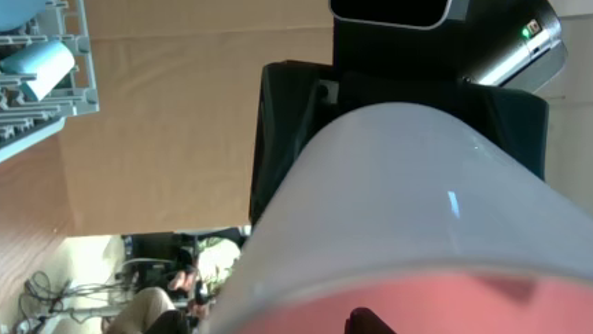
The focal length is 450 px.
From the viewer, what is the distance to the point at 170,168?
0.922 m

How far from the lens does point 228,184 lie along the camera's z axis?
3.101 feet

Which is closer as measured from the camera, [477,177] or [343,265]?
[343,265]

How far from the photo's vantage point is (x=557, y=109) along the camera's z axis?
3.222 m

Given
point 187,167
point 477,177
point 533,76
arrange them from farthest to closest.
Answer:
point 187,167
point 533,76
point 477,177

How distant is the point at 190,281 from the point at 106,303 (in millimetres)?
625

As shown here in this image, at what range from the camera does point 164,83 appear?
872mm

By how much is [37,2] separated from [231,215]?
1.777ft

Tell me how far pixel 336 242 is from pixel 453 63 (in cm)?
13.6

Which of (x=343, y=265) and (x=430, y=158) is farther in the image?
(x=430, y=158)

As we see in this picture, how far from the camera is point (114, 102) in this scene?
0.870 meters

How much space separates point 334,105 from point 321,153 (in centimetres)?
7.1

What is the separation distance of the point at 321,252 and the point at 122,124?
2.943 feet

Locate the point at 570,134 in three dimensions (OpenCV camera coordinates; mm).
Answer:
(1884, -227, 3187)

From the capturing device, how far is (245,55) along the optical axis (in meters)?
0.876

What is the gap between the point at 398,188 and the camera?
8.1 cm

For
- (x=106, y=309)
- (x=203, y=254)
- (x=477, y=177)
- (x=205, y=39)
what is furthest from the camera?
(x=203, y=254)

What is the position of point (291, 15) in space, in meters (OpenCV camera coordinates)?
(-0.011, -0.291, 0.864)

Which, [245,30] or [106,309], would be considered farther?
[106,309]

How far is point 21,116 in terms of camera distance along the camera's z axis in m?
0.621

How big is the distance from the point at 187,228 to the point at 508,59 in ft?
2.737

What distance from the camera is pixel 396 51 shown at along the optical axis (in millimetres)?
179

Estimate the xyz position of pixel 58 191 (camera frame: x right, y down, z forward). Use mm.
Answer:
(-479, 50, 863)
